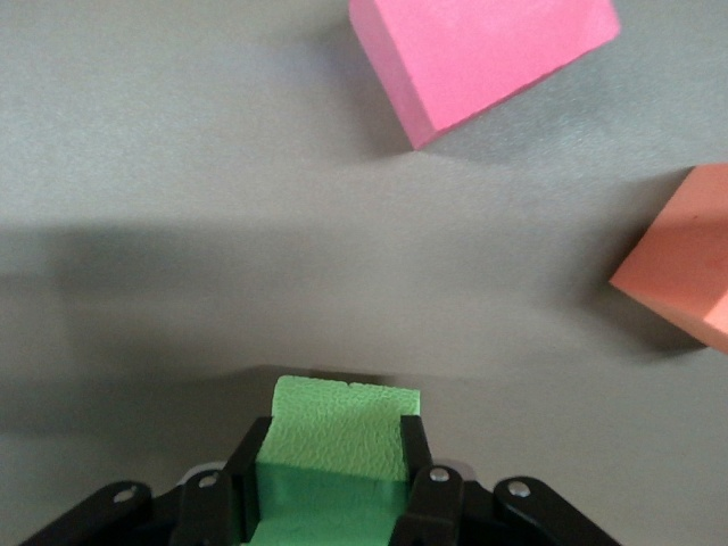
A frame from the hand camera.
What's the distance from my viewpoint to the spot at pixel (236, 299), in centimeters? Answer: 20.1 centimeters
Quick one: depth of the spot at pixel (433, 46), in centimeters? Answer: 12.5 centimeters
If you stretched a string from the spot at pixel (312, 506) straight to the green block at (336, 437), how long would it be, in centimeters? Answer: 2.0 centimeters
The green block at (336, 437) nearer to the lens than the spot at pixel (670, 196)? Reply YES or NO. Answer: YES
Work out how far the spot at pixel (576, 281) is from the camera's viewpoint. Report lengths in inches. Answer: 7.8 inches
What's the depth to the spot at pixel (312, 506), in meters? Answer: 0.125 meters
